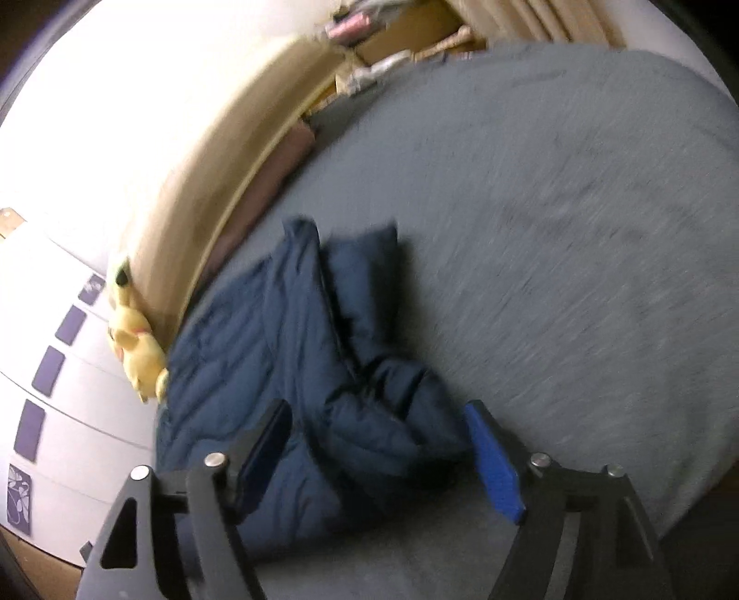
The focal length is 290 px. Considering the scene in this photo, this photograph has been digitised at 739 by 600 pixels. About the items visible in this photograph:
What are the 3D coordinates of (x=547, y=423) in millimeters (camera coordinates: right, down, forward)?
(71, 40, 94)

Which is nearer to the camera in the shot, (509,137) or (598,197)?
(598,197)

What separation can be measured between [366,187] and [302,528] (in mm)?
303

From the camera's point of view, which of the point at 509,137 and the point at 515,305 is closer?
the point at 515,305

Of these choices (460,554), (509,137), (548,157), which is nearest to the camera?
(460,554)

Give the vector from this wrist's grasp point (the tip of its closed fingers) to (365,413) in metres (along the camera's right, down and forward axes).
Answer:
(-0.004, 0.002, -0.012)

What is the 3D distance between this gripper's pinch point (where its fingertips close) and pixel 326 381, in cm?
2.5

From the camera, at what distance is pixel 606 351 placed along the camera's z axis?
8.7cm

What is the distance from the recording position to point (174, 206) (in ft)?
1.852

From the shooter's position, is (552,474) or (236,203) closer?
(552,474)

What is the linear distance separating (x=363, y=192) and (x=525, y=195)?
181mm

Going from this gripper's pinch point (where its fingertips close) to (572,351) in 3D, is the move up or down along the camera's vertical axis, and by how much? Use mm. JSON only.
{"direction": "up", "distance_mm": 25}

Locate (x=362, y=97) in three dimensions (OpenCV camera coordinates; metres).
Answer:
(-0.023, -0.601, 0.575)

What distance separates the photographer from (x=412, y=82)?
0.407m

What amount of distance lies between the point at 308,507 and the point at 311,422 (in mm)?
49

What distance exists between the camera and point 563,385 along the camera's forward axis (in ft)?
0.313

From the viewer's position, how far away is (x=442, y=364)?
0.457ft

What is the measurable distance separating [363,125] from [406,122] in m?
0.146

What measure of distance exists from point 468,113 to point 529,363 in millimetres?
267

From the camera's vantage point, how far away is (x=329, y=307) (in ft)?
0.531

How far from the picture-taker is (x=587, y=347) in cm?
9.4

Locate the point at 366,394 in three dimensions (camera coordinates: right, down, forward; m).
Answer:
(-0.003, 0.032, 0.127)

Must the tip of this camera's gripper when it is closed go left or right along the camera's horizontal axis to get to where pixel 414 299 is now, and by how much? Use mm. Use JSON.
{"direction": "right", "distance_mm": 25}

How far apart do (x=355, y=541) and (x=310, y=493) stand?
3.8 centimetres

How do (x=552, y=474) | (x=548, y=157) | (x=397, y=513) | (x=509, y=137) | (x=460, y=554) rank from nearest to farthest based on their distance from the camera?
(x=552, y=474) → (x=460, y=554) → (x=397, y=513) → (x=548, y=157) → (x=509, y=137)

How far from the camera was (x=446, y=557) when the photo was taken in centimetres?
9.0

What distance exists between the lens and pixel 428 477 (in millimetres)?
103
